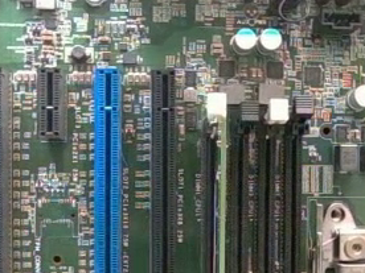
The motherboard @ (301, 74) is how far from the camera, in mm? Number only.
207

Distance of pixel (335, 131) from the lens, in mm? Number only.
205

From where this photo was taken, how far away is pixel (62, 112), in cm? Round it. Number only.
19

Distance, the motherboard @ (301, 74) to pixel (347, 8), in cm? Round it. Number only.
3

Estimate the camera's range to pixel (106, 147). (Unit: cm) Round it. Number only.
19

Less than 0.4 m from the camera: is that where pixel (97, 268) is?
yes

